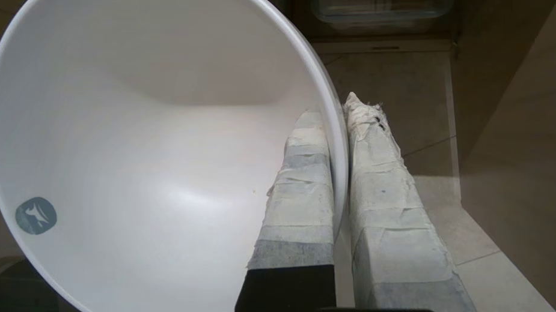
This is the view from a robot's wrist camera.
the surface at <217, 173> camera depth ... 0.183 metres
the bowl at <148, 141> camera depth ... 0.180 metres
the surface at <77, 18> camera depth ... 0.138 metres
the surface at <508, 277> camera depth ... 1.015 metres
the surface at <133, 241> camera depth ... 0.169 metres
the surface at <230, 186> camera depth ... 0.182 metres
